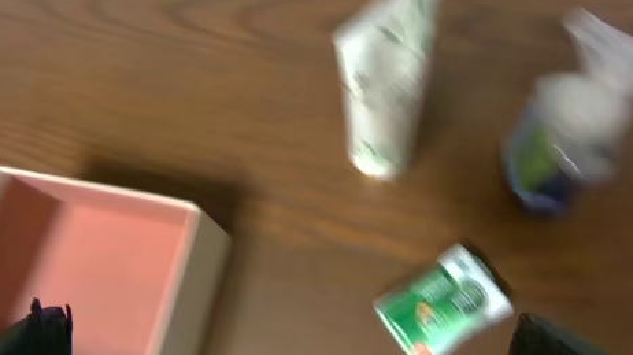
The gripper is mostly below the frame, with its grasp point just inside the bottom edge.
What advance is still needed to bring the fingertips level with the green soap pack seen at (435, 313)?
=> About 19.5 cm, forward only.
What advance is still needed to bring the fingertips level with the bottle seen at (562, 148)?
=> About 21.0 cm, forward only.
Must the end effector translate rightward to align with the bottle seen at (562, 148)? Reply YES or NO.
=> YES
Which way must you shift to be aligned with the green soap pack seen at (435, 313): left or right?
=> Easy: right.
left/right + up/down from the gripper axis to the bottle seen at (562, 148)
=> Move the gripper 18.3 cm right and 3.1 cm down.
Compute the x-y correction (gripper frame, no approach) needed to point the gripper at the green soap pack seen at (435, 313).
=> Shift 11.0 cm right and 15.9 cm down.
